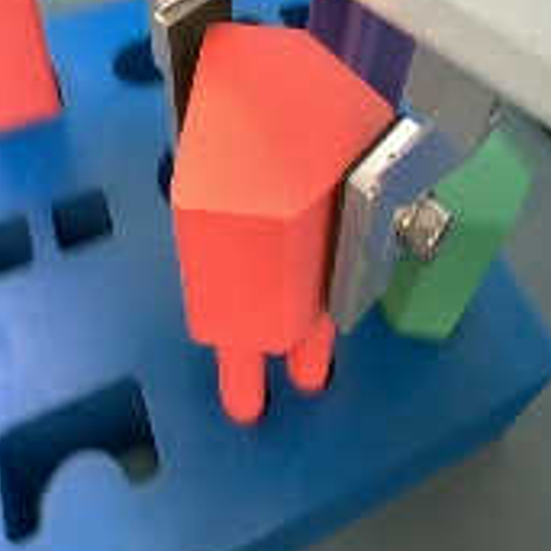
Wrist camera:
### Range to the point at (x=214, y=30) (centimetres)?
Approximately 14.4 cm.

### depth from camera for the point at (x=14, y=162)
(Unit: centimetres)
Approximately 21.8 cm.

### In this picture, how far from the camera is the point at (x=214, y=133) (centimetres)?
About 12.2 cm from the camera.

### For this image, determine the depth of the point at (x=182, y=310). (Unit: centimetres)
Roughly 19.2 cm.

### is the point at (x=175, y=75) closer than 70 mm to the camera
No.

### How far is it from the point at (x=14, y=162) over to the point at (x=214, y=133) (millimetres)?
~140 mm

